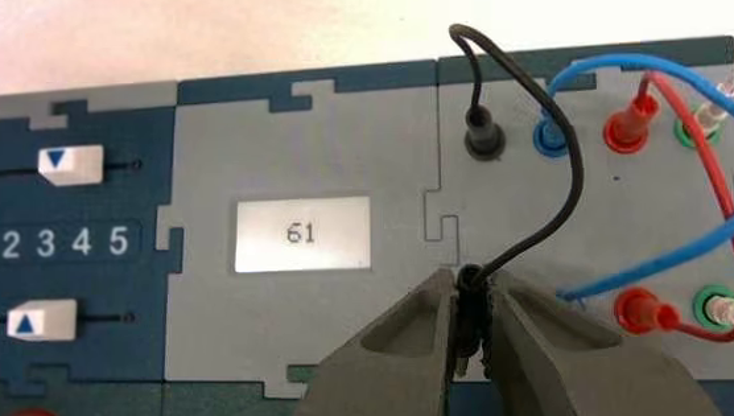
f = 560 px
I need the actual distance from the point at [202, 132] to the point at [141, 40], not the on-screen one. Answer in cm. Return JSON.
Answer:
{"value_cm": 15.4}
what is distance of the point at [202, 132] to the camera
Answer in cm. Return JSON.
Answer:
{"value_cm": 22.0}
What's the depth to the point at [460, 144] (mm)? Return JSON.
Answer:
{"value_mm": 193}
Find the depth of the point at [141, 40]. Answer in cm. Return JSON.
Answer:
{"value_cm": 34.0}
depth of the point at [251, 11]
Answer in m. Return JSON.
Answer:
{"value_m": 0.324}
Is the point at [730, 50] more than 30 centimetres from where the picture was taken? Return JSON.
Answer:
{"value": false}
